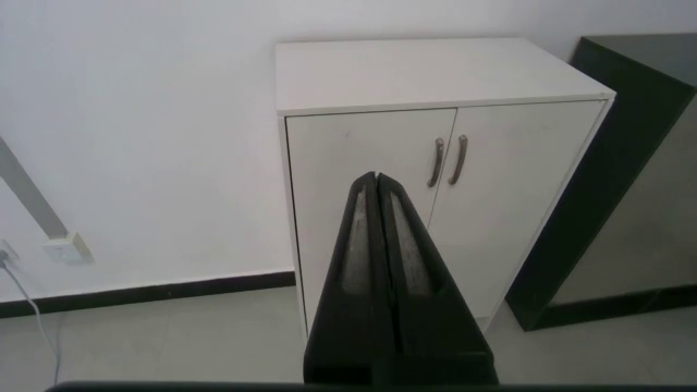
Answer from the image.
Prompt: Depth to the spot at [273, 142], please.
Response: I'd say 909mm.

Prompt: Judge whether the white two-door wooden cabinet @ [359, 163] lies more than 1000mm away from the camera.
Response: no

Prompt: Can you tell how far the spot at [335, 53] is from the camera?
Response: Its depth is about 711mm.

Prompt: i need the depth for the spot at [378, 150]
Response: I'd estimate 599mm.

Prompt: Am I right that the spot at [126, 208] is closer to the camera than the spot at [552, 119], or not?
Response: no

